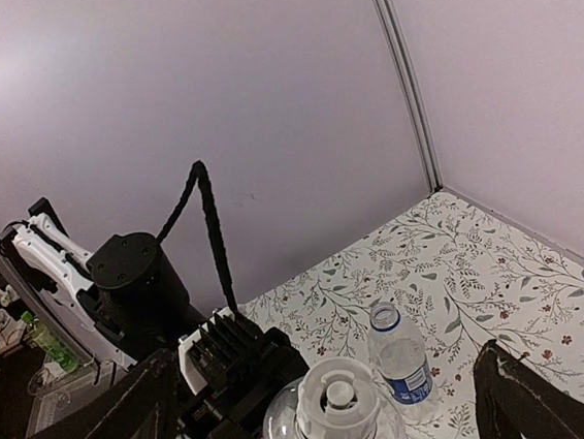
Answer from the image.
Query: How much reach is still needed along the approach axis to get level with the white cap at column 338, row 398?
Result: The white cap at column 338, row 398: 0.3 in.
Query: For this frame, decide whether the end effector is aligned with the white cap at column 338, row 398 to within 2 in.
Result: Yep
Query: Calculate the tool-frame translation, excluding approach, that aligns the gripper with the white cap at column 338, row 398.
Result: You'd move 0.2 in right and 1.2 in down.
